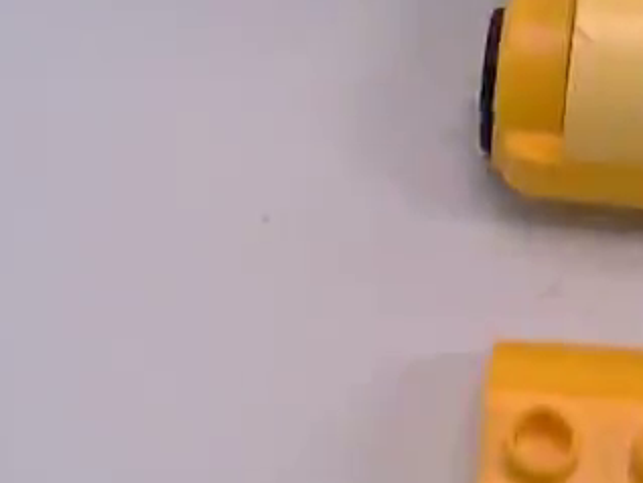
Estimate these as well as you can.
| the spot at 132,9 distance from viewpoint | 19.7 cm. |
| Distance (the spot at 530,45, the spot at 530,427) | 6.1 cm. |
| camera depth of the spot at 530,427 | 9.5 cm. |
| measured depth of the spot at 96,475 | 12.7 cm. |
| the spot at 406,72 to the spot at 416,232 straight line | 4.3 cm. |
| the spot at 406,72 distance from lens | 16.9 cm. |
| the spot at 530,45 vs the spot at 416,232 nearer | The spot at 530,45. |
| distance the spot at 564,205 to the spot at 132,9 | 11.4 cm. |
